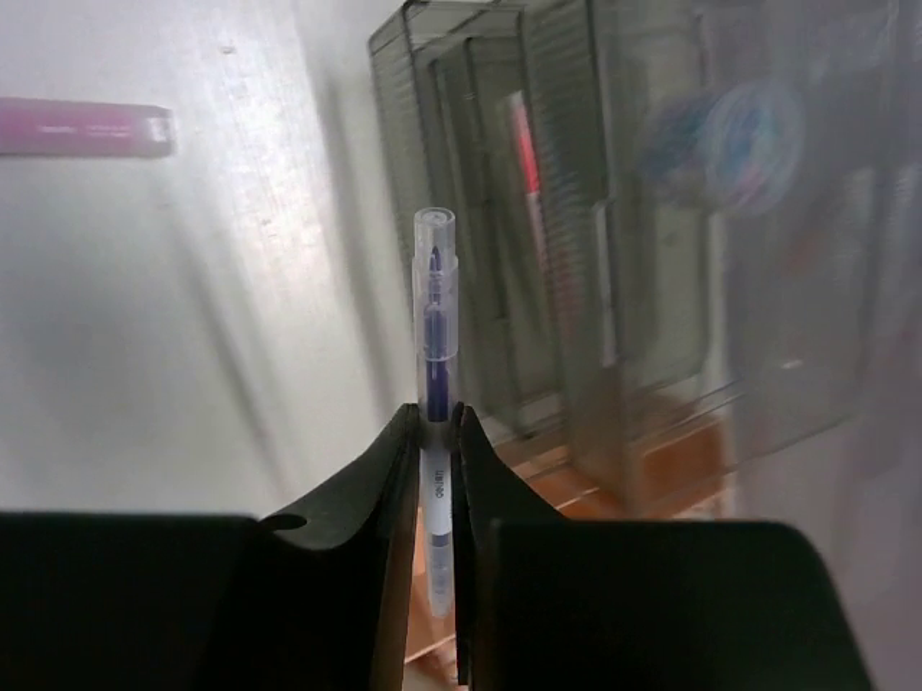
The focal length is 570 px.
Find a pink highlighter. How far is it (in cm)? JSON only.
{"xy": [36, 128], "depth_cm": 25.5}
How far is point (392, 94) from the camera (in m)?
0.335
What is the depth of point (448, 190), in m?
0.363
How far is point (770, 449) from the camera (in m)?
0.513
